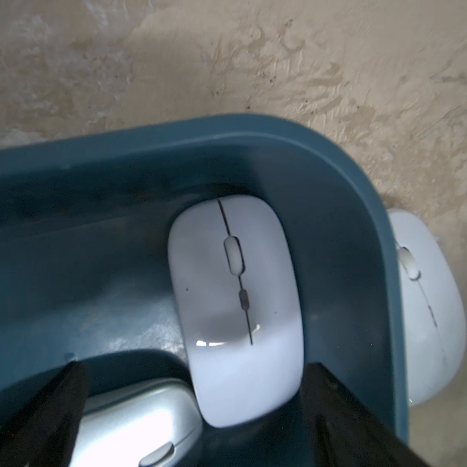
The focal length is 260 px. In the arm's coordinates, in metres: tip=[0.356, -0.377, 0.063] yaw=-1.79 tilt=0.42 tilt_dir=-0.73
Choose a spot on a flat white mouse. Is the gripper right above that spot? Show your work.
Flat white mouse: at (234, 299)
Going straight down, the gripper lands at: (189, 349)
Gap right in the picture ≈ 0.019 m
Gap up in the picture ≈ 0.020 m
Picture right, in the arm's axes = (cos(yaw), sin(yaw)) = (cos(-1.79), sin(-1.79)) = (-0.217, -0.976)
Picture up, in the arm's axes = (-sin(yaw), cos(yaw)) = (0.976, -0.217)
Move = gap right × picture right + gap up × picture up = 0.019 × (-0.217, -0.976) + 0.020 × (0.976, -0.217) = (0.015, -0.023) m
New position = tip + move = (0.356, -0.377) + (0.015, -0.023) = (0.371, -0.400) m
Distance to move = √(0.015² + (-0.023)²) = 0.027 m
Lined up (within 0.02 m)? 0.027 ≥ 0.02, so no
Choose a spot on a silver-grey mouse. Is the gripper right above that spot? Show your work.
Silver-grey mouse: at (139, 428)
Going straight down, the gripper lands at: (189, 349)
Gap right in the picture ≈ -0.023 m
Gap up in the picture ≈ -0.037 m
Picture right, in the arm's axes = (cos(yaw), sin(yaw)) = (cos(-1.79), sin(-1.79)) = (-0.217, -0.976)
Picture up, in the arm's axes = (-sin(yaw), cos(yaw)) = (0.976, -0.217)
Move = gap right × picture right + gap up × picture up = -0.023 × (-0.217, -0.976) + (-0.037) × (0.976, -0.217) = (-0.031, 0.030) m
New position = tip + move = (0.356, -0.377) + (-0.031, 0.030) = (0.325, -0.347) m
Distance to move = √((-0.031)² + 0.030²) = 0.043 m
Lined up (within 0.02 m)? 0.043 ≥ 0.02, so no
